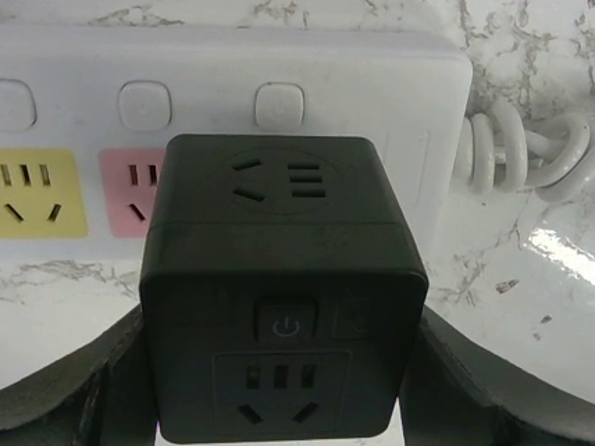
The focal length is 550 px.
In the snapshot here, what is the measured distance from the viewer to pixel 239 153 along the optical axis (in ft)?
0.465

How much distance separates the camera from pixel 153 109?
16.9cm

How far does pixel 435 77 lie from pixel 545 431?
13.0 centimetres

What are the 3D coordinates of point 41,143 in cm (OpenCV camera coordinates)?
(-8.2, -2.5, 17.2)

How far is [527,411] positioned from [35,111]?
0.518 ft

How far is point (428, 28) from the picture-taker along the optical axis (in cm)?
19.3

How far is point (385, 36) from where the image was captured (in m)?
0.184

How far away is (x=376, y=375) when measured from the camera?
123 mm

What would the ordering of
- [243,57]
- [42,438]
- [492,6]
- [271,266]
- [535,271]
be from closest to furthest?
1. [42,438]
2. [271,266]
3. [243,57]
4. [492,6]
5. [535,271]

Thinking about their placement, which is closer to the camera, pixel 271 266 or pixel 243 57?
pixel 271 266

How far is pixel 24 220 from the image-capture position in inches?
7.32

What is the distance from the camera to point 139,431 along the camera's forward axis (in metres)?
0.111

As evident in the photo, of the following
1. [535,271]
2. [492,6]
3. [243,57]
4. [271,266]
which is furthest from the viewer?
[535,271]

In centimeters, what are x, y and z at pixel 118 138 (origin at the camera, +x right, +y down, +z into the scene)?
(-5.7, -2.7, 17.3)

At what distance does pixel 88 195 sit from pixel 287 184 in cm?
8.6

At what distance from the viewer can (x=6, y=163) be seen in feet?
0.574

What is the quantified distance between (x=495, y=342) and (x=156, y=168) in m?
0.191

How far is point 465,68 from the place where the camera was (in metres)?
0.171

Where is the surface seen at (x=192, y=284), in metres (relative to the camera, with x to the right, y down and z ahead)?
(-0.020, 0.012, 0.106)

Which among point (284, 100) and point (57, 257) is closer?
point (284, 100)

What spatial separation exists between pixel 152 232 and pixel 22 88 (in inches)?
3.22

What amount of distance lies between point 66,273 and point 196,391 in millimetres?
137

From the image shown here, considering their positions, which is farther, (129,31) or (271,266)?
(129,31)
